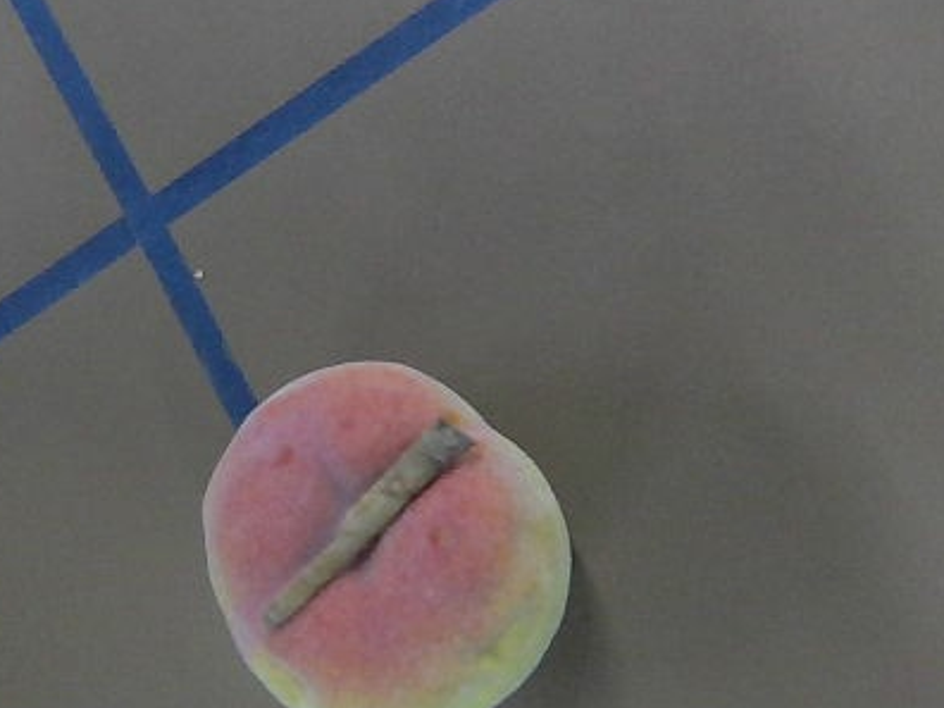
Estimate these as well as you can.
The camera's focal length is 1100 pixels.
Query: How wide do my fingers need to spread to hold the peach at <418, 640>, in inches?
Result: 3.2 inches wide.
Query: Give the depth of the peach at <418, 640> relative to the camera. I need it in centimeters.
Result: Looks like 22.0 centimeters.
